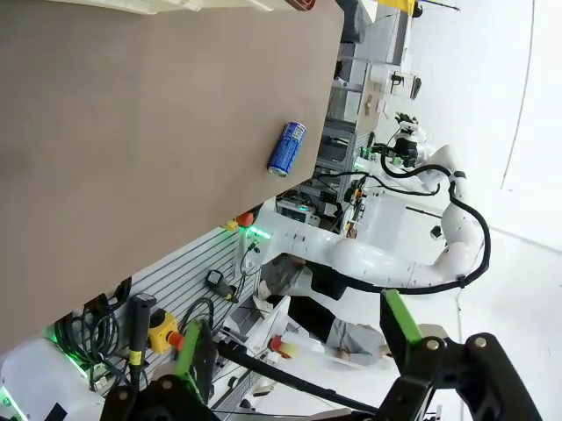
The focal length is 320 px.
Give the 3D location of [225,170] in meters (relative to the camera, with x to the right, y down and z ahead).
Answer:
(-0.106, -0.085, 0.591)

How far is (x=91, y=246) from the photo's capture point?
0.352 m

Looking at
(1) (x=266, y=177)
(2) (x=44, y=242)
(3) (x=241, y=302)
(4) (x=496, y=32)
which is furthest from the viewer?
(4) (x=496, y=32)

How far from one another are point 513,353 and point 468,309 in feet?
3.515

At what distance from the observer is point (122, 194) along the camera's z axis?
378 mm

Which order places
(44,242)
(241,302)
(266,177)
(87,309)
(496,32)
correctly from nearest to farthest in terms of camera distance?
(44,242), (87,309), (266,177), (241,302), (496,32)

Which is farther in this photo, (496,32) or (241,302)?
(496,32)

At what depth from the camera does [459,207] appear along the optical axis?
932 millimetres

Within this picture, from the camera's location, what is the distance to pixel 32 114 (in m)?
0.228

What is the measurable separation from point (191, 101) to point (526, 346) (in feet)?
17.026

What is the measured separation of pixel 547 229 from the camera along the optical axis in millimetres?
3474

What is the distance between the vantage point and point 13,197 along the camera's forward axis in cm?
23.4

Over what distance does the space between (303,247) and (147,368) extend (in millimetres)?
583

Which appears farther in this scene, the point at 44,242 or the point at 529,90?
the point at 529,90

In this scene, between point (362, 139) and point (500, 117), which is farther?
point (500, 117)

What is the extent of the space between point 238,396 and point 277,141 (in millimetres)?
1014

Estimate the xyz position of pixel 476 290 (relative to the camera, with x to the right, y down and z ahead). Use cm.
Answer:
(307.1, 118.6, 428.4)

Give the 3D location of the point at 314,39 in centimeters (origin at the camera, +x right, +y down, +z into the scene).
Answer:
(8.8, -47.2, 75.8)

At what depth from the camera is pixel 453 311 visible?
162.31 inches

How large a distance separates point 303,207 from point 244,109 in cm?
259.7

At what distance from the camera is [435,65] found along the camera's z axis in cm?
365.2

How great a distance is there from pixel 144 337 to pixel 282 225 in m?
0.549

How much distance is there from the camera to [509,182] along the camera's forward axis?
3.643 meters
